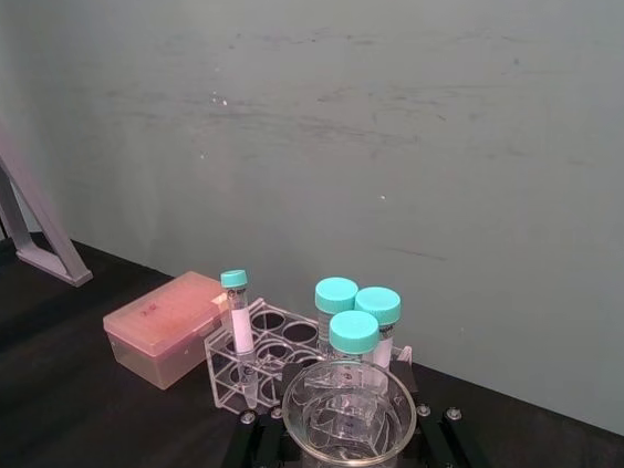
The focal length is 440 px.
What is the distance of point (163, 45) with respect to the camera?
0.838m

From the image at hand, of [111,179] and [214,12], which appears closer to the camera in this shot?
[214,12]

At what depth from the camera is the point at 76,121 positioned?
1108 millimetres

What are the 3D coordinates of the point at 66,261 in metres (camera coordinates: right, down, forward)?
(-0.332, 0.037, 0.590)

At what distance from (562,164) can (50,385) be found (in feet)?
2.084

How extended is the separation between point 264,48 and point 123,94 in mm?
423

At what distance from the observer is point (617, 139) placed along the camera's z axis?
1.661 feet

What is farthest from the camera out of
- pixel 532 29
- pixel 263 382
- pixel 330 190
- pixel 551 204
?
pixel 330 190

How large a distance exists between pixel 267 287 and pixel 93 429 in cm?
58.0

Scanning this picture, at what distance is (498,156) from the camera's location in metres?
0.585

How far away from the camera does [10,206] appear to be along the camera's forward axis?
0.649m

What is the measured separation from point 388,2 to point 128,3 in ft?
1.822

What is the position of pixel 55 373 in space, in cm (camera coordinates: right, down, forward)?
(-26.2, 14.3, 44.7)

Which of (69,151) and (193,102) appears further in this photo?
(69,151)

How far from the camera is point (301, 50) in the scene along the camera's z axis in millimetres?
681

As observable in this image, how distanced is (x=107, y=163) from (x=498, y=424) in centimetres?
105.8

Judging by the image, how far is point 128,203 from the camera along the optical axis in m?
1.125

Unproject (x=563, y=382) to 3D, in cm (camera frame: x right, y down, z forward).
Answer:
(38.3, 22.6, 66.1)

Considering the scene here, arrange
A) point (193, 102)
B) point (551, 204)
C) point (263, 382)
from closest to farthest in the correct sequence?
1. point (263, 382)
2. point (551, 204)
3. point (193, 102)

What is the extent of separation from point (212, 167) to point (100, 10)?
16.16 inches

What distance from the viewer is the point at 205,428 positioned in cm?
37.8

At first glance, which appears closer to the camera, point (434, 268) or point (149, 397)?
point (149, 397)

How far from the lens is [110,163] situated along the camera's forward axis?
110.1cm
